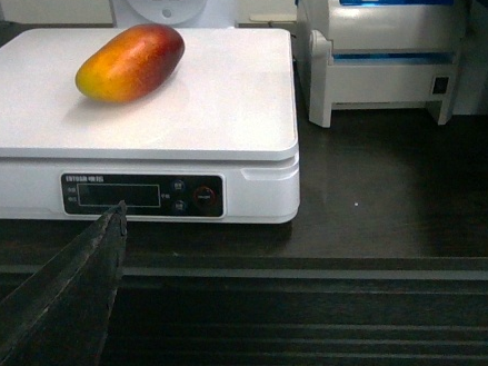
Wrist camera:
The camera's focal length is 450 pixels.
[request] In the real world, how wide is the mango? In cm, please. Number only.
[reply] 5.8
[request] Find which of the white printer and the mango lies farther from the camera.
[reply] white printer
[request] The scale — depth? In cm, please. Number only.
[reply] 35.6
